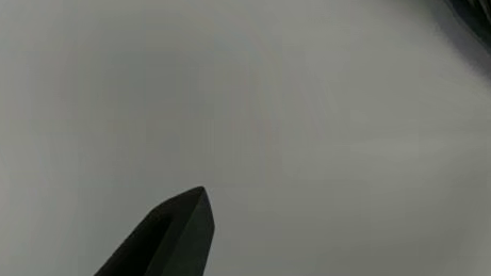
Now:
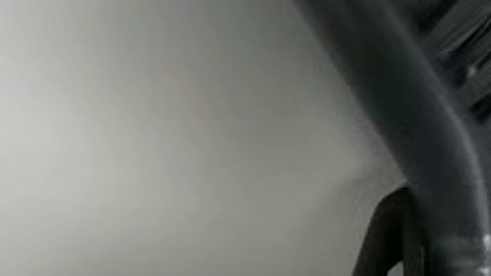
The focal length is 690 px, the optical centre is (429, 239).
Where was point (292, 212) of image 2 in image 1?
[463, 124]
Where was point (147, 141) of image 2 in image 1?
[364, 105]
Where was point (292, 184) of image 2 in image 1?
[458, 108]
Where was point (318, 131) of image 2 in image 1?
[464, 73]
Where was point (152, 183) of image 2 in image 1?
[375, 129]
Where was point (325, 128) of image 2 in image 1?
[467, 70]
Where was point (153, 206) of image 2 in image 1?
[380, 142]
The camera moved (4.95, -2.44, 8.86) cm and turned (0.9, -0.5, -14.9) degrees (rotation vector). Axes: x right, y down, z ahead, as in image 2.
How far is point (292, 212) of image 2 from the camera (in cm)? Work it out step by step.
Match in image 1: (463, 124)
Lens distortion: small
Without the rotation = (463, 124) rotated by (-0.9, 0.5, 14.9) degrees = (496, 148)
Disparity in x = 496 - 292 = 204 px
Pixels from centre = 496 - 429 = 67 px
Depth = (focal length * move right - pixels from centre * move ahead) / disparity = (690 * 4.95 - 67 * 8.86) / 204 = (3415.5 - 593.62) / 204 = 2821.88 / 204 = 13.8 cm
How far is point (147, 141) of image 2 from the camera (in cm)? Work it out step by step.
Match in image 1: (364, 105)
Lens distortion: small
Without the rotation = (364, 105) rotated by (-0.9, 0.5, 14.9) degrees = (405, 105)
Disparity in x = 405 - 147 = 258 px
Pixels from centre = 405 - 429 = -24 px
Depth = (focal length * move right - pixels from centre * move ahead) / disparity = (690 * 4.95 - (-24) * 8.86) / 258 = (3415.5 - (-212.64)) / 258 = 3628.14 / 258 = 14.1 cm
